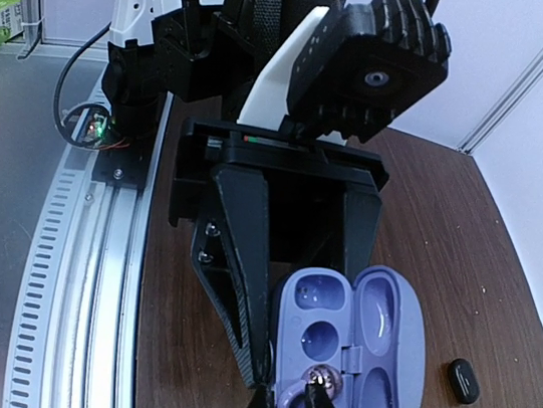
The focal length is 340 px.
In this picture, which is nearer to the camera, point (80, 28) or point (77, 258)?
point (77, 258)

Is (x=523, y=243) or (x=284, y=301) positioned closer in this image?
(x=284, y=301)

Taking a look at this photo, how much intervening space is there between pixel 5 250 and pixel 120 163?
0.175m

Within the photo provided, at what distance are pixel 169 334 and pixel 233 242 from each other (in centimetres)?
24.0

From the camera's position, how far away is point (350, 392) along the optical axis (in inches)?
3.89

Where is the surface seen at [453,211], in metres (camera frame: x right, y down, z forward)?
(0.344, 0.012, 0.584)

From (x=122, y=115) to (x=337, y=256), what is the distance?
348 mm

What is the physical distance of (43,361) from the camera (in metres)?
0.246

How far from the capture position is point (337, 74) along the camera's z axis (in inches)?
3.55

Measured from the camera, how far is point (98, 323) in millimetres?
289

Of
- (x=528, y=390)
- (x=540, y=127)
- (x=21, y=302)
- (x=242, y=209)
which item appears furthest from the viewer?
(x=540, y=127)

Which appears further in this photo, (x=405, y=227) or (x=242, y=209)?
(x=405, y=227)

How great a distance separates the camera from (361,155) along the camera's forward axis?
0.162 meters

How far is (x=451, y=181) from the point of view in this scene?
0.640 m

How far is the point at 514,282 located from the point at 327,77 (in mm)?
664

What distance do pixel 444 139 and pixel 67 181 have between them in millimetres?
821

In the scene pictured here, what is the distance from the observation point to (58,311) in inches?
11.01

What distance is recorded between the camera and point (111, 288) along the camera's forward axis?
314 mm

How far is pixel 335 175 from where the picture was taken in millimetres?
143

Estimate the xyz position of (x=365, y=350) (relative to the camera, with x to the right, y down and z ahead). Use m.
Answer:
(0.031, 0.048, 0.103)

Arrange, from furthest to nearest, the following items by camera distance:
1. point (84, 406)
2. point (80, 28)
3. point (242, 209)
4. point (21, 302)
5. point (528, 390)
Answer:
point (80, 28) → point (528, 390) → point (21, 302) → point (84, 406) → point (242, 209)

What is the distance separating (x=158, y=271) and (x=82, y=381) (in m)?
0.140

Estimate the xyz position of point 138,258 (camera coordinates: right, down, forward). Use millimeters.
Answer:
(-143, 57, 343)
